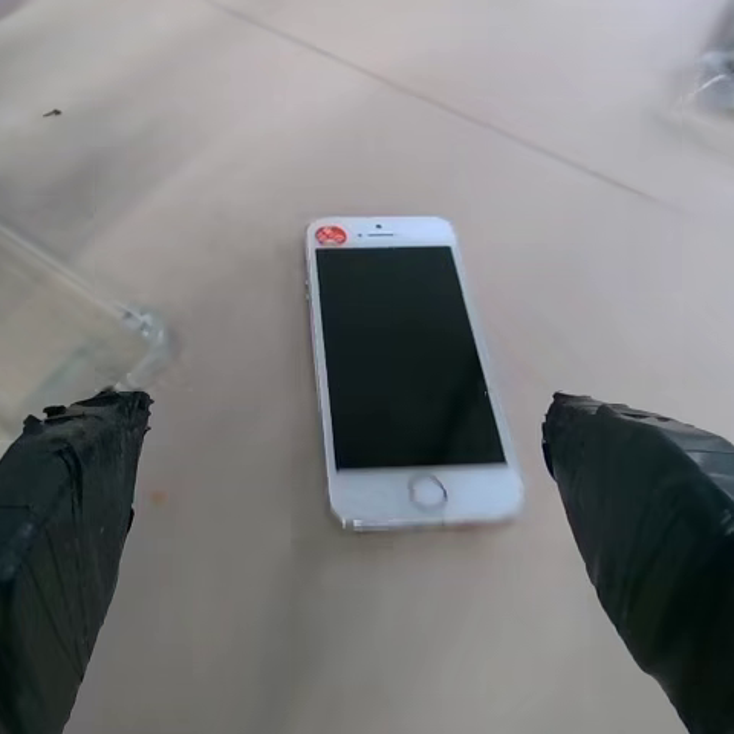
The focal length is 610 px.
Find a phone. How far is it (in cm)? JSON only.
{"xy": [405, 366], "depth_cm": 19.1}
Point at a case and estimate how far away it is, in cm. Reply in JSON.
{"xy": [17, 321], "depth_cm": 20.4}
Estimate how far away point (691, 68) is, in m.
0.31
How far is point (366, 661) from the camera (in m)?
0.14
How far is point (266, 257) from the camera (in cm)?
22.3
